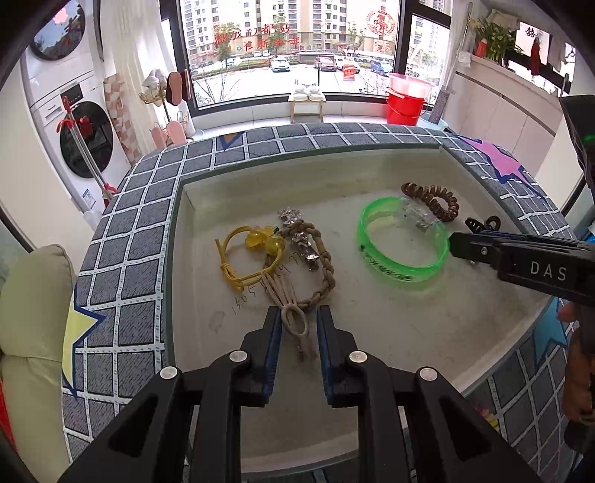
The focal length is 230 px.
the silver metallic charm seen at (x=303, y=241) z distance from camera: 15.4 centimetres
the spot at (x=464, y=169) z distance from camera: 19.4 centimetres
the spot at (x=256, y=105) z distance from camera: 151.6 centimetres
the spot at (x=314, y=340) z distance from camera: 12.5 centimetres
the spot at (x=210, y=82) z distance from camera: 133.4 centimetres
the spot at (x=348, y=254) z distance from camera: 16.1 centimetres
